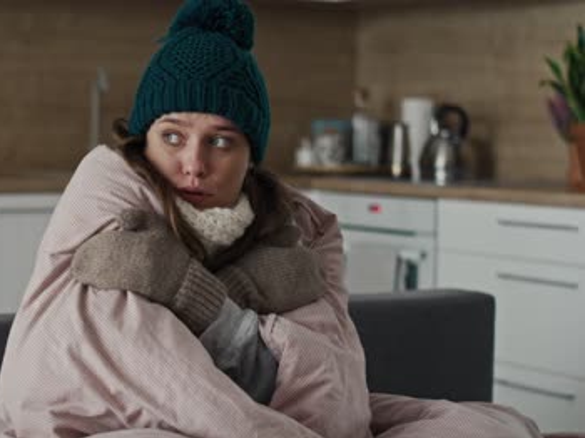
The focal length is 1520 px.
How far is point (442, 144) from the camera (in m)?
4.676
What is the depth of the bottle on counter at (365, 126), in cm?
498.8
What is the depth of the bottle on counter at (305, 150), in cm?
502.3
